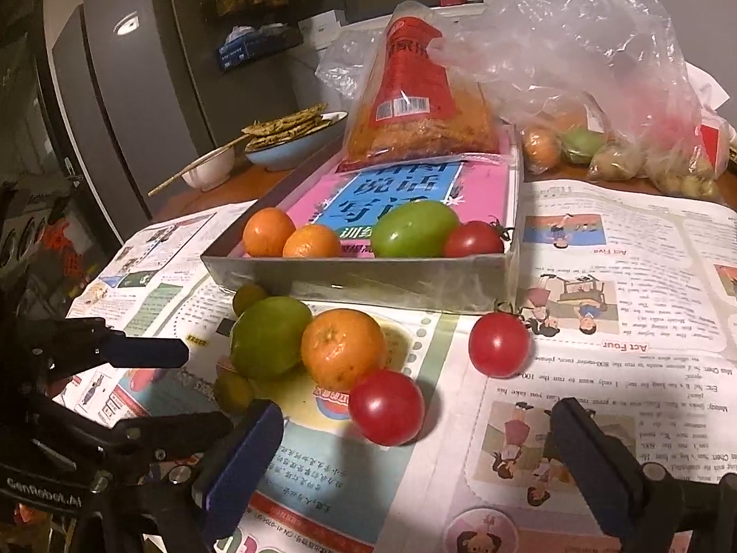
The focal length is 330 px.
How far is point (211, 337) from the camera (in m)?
0.21
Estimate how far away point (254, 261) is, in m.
0.20
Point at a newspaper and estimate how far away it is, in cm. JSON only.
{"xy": [643, 307], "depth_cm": 16.1}
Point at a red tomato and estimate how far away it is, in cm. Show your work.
Position in the image: (386, 406)
Edges: (365, 377), (411, 438)
Size in pixels = sqrt((411 - 365)^2 + (438 - 377)^2) = 76 px
Physical size ≈ 3.0 cm
Depth = focal length * physical size / size in pixels = 330 * 3.0 / 76 = 13.0 cm
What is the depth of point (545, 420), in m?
0.13
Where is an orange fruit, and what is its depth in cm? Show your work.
Position in the image: (344, 344)
Edges: (307, 371), (376, 322)
Size in pixels = sqrt((376 - 307)^2 + (371 - 322)^2) = 85 px
Physical size ≈ 4.0 cm
Depth = focal length * physical size / size in pixels = 330 * 4.0 / 85 = 15.5 cm
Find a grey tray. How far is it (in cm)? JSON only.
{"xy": [462, 286], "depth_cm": 16.7}
